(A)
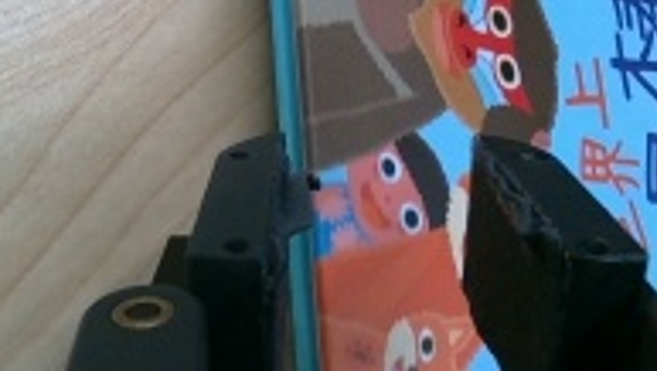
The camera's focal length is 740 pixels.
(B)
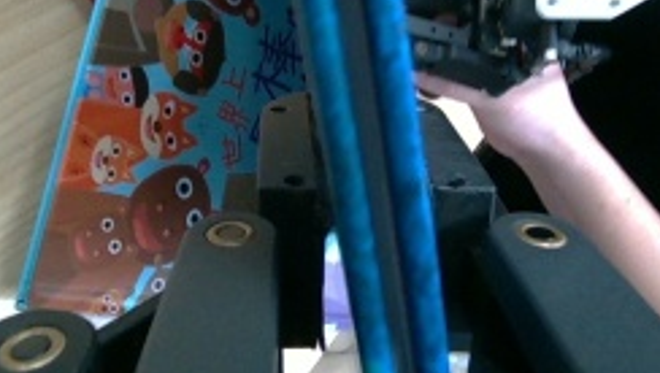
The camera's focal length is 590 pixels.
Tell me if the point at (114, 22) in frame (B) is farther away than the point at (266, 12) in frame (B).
No.
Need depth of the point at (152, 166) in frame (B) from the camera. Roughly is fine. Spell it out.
Twenty-five centimetres.
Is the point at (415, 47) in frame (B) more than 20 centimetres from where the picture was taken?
Yes.
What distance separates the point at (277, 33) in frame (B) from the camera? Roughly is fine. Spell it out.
Thirty-one centimetres.
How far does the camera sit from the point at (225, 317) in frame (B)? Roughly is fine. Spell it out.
Six centimetres.
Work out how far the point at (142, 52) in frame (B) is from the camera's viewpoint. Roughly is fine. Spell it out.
Twenty-four centimetres.
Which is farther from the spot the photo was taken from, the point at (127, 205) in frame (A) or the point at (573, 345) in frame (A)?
The point at (127, 205) in frame (A).
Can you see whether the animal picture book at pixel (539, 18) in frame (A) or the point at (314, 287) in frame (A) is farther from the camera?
The animal picture book at pixel (539, 18) in frame (A).
